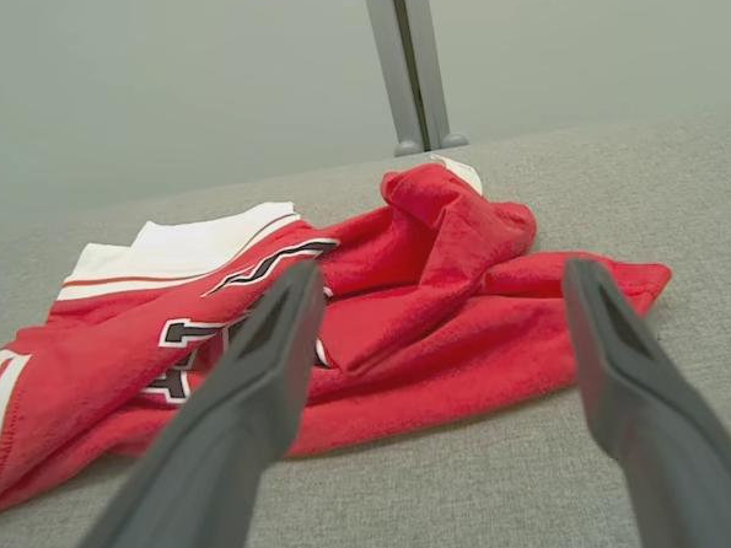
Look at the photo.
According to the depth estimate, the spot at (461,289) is 26.0 cm from the camera.
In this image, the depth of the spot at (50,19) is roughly 84.8 cm.
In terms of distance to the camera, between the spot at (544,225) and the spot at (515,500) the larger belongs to the spot at (544,225).
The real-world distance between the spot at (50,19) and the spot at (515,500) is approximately 90.3 cm.
